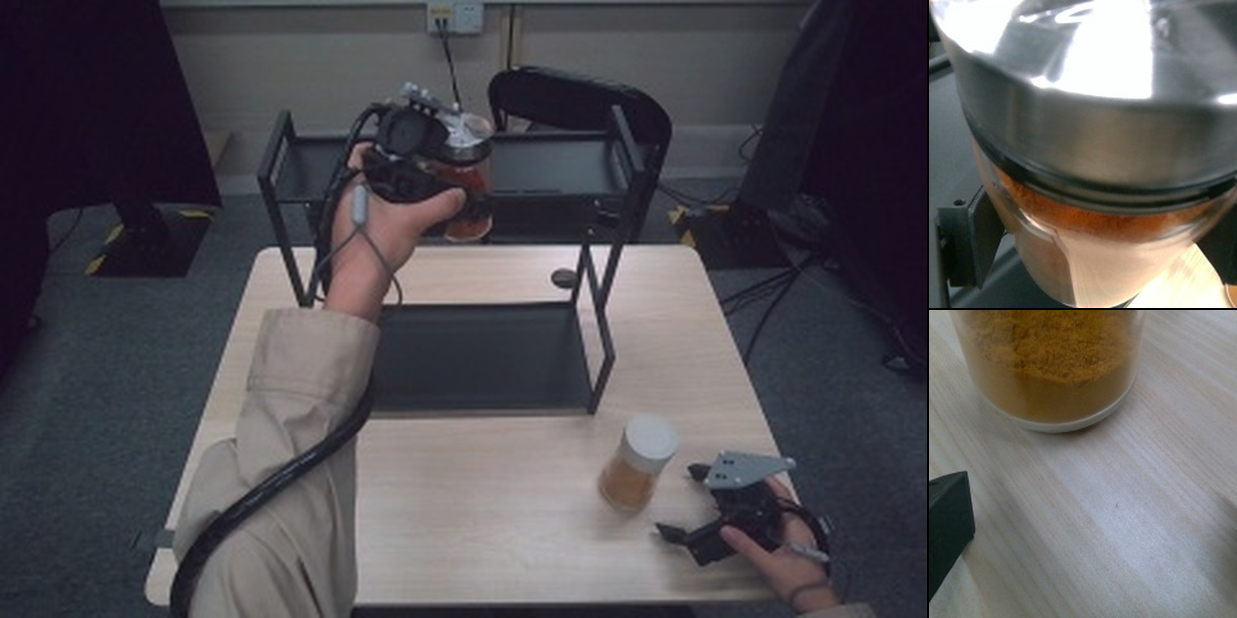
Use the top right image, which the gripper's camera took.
Depth of point column 1178, row 281 from the viewer? Answer: about 41.4 cm
Depth reading at point column 960, row 226? Answer: about 7.1 cm
Depth of point column 976, row 270 from the viewer? Answer: about 7.4 cm
Of the two, point column 987, row 233 and point column 1201, row 294, which is closest to the camera? Answer: point column 987, row 233
I need the actual distance from point column 987, row 233 to point column 976, row 270, not the on-screen one. Answer: about 1.0 cm
What distance is there between point column 1201, row 294 and point column 960, row 226? Answer: about 43.1 cm
